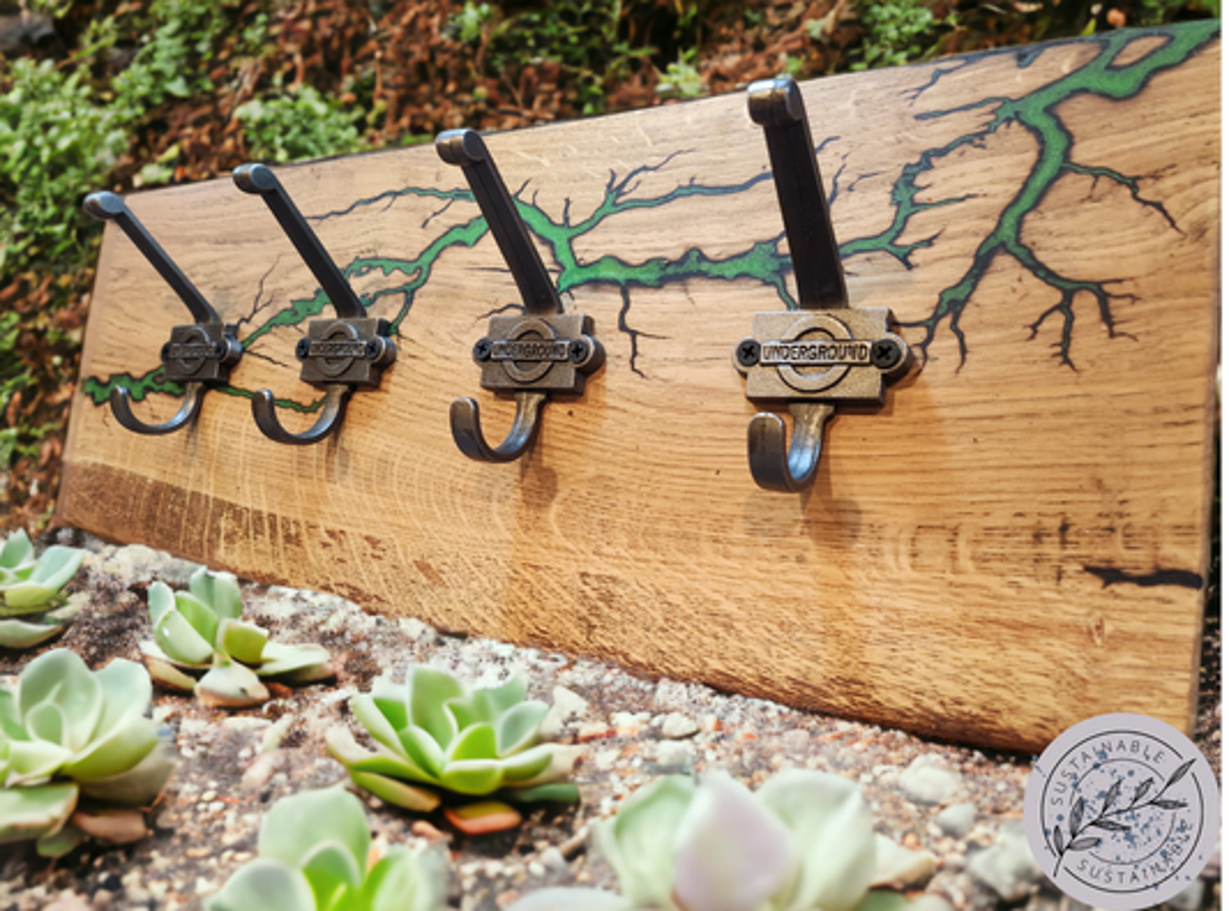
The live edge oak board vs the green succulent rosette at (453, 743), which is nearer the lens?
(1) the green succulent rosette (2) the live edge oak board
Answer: (1)
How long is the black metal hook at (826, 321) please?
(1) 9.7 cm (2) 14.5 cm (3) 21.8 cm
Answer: (2)
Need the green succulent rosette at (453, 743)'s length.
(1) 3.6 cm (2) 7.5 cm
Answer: (2)
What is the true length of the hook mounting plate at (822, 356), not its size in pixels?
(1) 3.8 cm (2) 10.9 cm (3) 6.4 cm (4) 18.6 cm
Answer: (3)
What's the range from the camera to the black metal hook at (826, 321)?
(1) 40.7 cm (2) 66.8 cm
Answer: (1)
